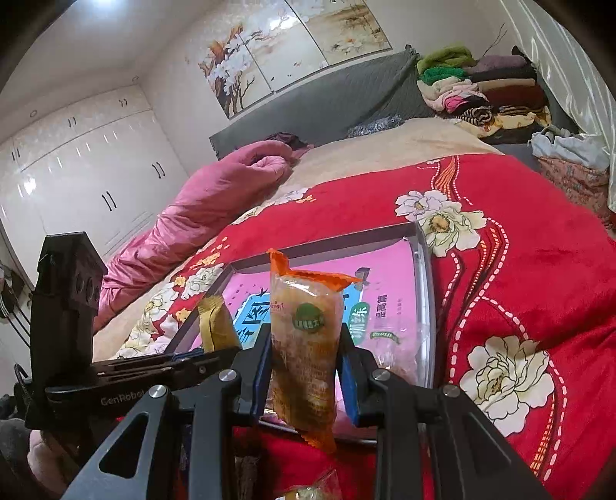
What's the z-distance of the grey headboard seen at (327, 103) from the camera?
~64.1 in
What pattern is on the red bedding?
It has large pale flowers and curving dotted lines in white and gold.
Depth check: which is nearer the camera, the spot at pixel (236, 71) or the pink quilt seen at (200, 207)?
The pink quilt seen at (200, 207)
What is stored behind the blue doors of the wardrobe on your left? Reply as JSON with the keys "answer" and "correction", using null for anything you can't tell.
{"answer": null, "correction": "The wardrobe doors are white, not blue, and they are closed, so the contents can't be seen."}
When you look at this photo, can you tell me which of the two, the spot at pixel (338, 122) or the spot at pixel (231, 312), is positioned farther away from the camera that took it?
The spot at pixel (338, 122)
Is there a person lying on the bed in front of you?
No, nobody is on it.
